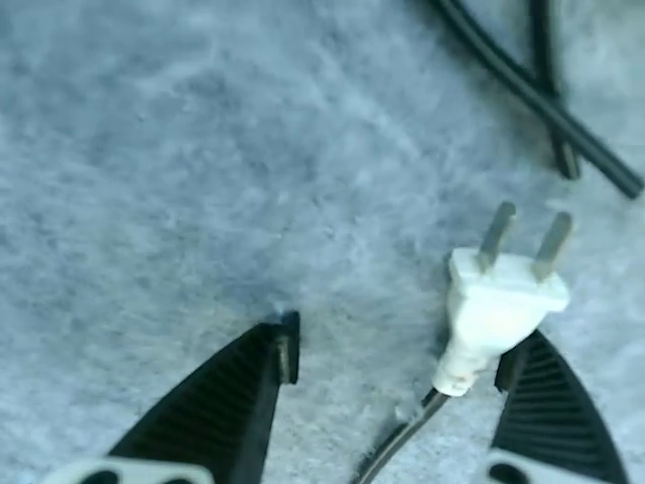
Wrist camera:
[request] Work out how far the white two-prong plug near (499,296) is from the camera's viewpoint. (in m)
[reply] 0.107 m
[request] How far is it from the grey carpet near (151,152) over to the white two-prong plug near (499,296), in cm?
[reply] 8.6 cm
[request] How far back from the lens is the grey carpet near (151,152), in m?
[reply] 0.101 m
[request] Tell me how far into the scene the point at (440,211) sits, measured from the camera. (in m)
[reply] 0.106 m
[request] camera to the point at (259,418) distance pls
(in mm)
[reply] 98 mm
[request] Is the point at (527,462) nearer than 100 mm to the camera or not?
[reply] yes
